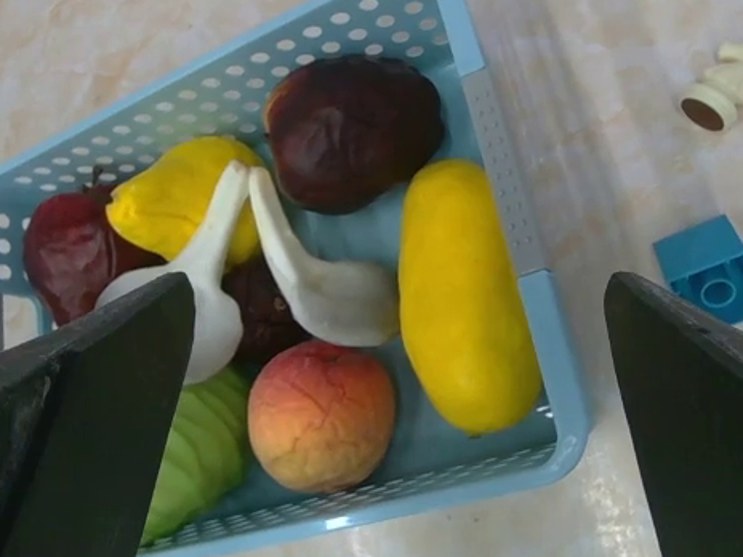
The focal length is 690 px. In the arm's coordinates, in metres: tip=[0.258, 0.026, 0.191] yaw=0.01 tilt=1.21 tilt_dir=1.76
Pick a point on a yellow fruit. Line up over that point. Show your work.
Yellow fruit: pixel (465, 327)
Spot straight below the gripper: (526, 326)
Error right in the image ≈ -0.031 m
Error up in the image ≈ 0.003 m
Image right, in the arm's axes = (cos(yaw), sin(yaw)) = (cos(0.01), sin(0.01)) = (1.000, 0.010)
Image up, in the arm's axes = (-sin(yaw), cos(yaw)) = (-0.010, 1.000)
Move = error right · image right + error up · image up = -0.031 · (1.000, 0.010) + 0.003 · (-0.010, 1.000) = (-0.031, 0.003) m
New position = tip + move = (0.258, 0.026) + (-0.031, 0.003) = (0.227, 0.029) m
Distance to move = √((-0.031)² + 0.003²) = 0.031 m
Lined up before the move (within 0.02 m)? 0.031 ≥ 0.02, so no
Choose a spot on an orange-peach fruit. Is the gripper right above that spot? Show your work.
Orange-peach fruit: pixel (319, 404)
Spot straight below the gripper: (526, 326)
Error right in the image ≈ -0.096 m
Error up in the image ≈ -0.025 m
Image right, in the arm's axes = (cos(yaw), sin(yaw)) = (cos(0.01), sin(0.01)) = (1.000, 0.010)
Image up, in the arm's axes = (-sin(yaw), cos(yaw)) = (-0.010, 1.000)
Move = error right · image right + error up · image up = -0.096 · (1.000, 0.010) + (-0.025) · (-0.010, 1.000) = (-0.096, -0.026) m
New position = tip + move = (0.258, 0.026) + (-0.096, -0.026) = (0.162, 0.000) m
Distance to move = √((-0.096)² + (-0.026)²) = 0.099 m
Lined up (within 0.02 m)? 0.099 ≥ 0.02, so no
